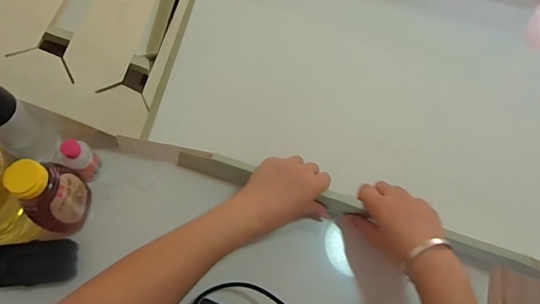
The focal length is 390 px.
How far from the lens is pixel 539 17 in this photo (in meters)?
1.759

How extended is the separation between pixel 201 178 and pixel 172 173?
43 mm

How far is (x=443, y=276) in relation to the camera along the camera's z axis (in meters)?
0.437

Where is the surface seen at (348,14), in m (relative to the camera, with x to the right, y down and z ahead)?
(0.137, -0.248, 0.709)

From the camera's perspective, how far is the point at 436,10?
0.690 m

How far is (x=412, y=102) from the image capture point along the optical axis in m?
0.753

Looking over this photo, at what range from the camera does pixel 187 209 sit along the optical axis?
555 millimetres

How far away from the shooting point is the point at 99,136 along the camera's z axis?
579 mm

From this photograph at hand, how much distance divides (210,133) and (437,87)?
417mm

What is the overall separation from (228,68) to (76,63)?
27.9 cm

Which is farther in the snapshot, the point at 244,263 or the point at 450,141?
the point at 450,141

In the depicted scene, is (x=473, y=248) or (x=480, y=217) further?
(x=480, y=217)

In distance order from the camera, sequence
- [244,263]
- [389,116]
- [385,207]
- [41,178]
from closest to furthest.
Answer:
1. [41,178]
2. [385,207]
3. [244,263]
4. [389,116]

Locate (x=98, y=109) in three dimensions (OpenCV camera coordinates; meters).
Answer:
(-0.240, -0.059, 0.515)

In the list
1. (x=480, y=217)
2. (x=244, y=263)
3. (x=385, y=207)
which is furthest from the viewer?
(x=480, y=217)

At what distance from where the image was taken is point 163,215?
0.549 meters

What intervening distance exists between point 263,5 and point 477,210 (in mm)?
491

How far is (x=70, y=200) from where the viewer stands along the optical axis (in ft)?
1.541

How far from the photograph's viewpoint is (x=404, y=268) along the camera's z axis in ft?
1.500

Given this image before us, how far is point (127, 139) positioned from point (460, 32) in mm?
573

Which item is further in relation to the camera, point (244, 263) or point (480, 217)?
point (480, 217)

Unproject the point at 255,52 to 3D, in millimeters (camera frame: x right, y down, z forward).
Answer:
(-30, -183, 706)

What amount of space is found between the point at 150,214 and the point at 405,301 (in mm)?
346
